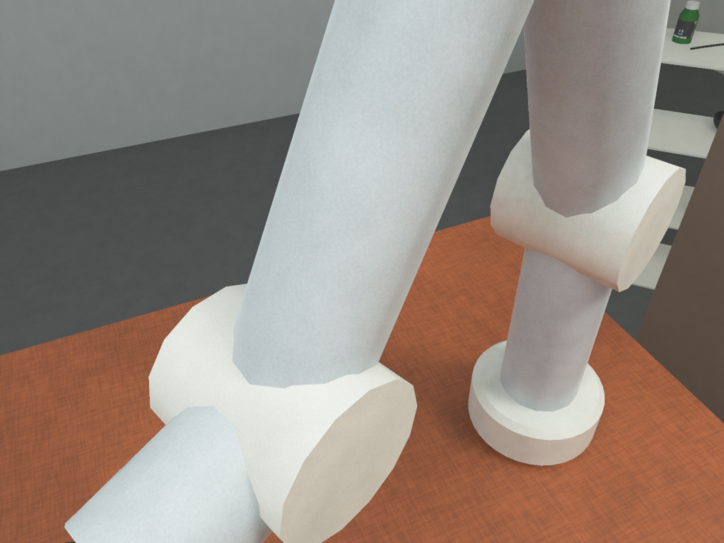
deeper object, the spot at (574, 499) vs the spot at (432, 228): the spot at (574, 499)
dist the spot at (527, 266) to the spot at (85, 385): 320mm
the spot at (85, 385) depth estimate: 441mm
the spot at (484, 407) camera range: 382mm
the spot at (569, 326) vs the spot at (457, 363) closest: the spot at (569, 326)
